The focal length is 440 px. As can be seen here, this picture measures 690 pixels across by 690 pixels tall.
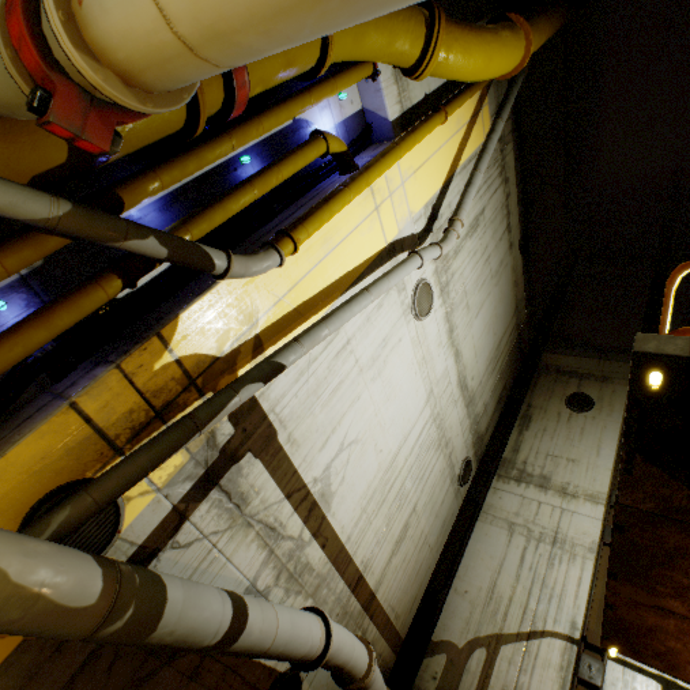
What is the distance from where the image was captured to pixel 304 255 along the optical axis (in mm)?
5742

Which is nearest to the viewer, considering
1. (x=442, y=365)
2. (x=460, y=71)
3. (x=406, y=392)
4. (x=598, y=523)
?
(x=460, y=71)

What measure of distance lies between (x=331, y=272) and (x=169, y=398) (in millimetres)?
2850

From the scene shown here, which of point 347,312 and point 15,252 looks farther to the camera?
point 347,312

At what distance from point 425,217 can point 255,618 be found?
274 inches

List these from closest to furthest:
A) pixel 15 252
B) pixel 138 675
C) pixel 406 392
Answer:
pixel 15 252
pixel 138 675
pixel 406 392

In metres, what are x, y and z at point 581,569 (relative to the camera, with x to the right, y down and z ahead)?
(5.57, 5.27, 9.89)

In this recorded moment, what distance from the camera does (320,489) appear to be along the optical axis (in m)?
6.61

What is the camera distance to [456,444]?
36.2ft

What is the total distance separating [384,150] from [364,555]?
689 cm

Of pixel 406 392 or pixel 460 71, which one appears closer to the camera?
pixel 460 71

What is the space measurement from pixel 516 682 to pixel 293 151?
35.3 ft

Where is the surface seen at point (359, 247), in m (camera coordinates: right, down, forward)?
(0.24, -1.50, 6.71)

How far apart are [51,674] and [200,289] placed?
368 cm

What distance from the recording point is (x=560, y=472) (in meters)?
11.9

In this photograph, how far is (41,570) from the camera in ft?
8.45

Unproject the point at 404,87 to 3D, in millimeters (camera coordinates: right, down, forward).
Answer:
(1001, -4225, 7198)

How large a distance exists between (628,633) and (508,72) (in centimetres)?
912

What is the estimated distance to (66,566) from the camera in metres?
2.72

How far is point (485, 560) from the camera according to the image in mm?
10767

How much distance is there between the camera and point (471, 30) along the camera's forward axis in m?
6.47

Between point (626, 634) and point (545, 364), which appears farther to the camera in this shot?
point (545, 364)

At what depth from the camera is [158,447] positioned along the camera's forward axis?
3.90 metres
